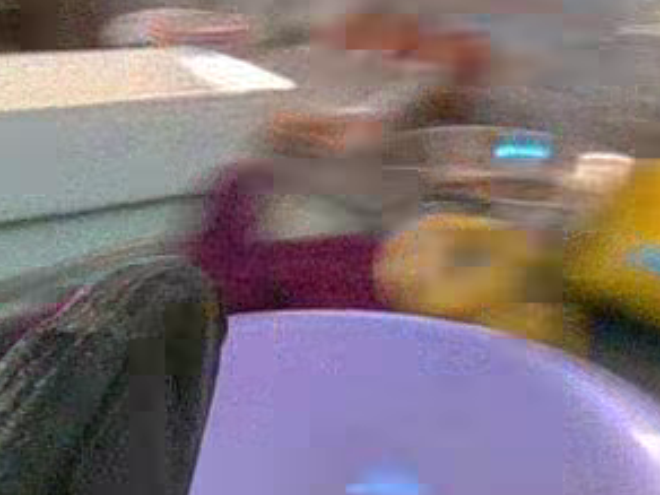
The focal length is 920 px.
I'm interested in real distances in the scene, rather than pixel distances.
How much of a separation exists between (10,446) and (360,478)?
155 mm

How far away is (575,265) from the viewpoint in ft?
1.078

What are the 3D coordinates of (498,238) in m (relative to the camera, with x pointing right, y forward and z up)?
(0.065, 0.347, 0.004)

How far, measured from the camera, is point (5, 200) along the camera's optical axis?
391 millimetres

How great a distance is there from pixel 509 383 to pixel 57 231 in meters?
0.238

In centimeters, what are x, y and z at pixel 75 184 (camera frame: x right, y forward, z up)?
(-10.9, 40.7, 2.8)

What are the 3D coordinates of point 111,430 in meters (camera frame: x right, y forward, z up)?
(-0.016, 0.071, -0.014)

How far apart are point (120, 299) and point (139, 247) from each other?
0.954ft

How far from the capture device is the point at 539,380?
0.203m

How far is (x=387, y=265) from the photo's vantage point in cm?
31.8

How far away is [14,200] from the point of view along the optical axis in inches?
15.48

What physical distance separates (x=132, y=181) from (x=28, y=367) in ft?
1.178

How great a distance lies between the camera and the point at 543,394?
200mm

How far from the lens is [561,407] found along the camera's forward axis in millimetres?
196

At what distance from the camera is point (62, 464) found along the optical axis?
65 millimetres

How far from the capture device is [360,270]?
333 mm

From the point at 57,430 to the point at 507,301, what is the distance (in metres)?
0.285
